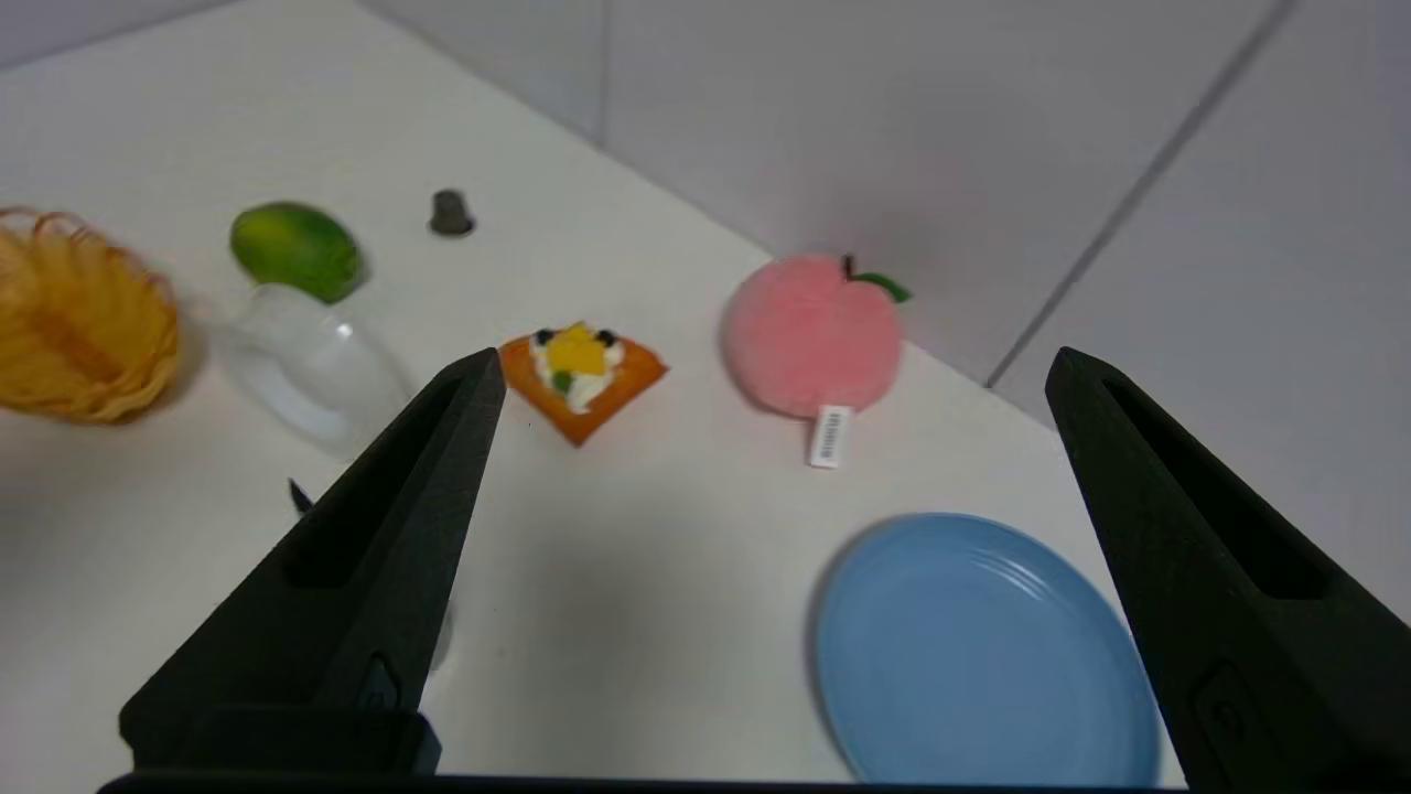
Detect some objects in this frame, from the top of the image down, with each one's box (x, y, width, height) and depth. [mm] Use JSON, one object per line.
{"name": "small dark gray object", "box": [428, 190, 47, 47], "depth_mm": 552}
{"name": "green mango", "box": [229, 202, 135, 102], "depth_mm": 462}
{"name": "yellow wicker basket", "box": [0, 207, 181, 215], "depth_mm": 443}
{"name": "pink peach plush toy", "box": [723, 255, 186, 177], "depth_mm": 485}
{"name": "clear plastic cup", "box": [212, 283, 199, 177], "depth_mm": 366}
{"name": "blue plate", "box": [815, 514, 344, 272], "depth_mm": 430}

